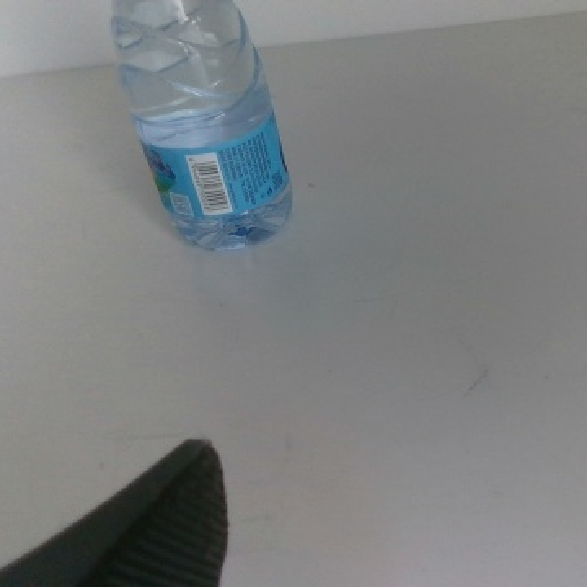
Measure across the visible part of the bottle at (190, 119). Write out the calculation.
Real size: about 6.4 cm
Endpoints: (139, 134), (271, 98)
Size in the image = sqrt((271 - 139)^2 + (134 - 98)^2) = 137 px
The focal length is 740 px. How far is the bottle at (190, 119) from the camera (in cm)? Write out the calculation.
Depth = focal length * real size / size in the image = 740 * 6.4 / 137 = 34.6 cm
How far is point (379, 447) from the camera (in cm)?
27.4
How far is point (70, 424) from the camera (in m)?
0.296
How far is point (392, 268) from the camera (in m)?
0.362
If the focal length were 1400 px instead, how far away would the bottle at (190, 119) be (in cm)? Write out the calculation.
Depth = focal length * real size / size in the image = 1400 * 6.4 / 137 = 65.4 cm
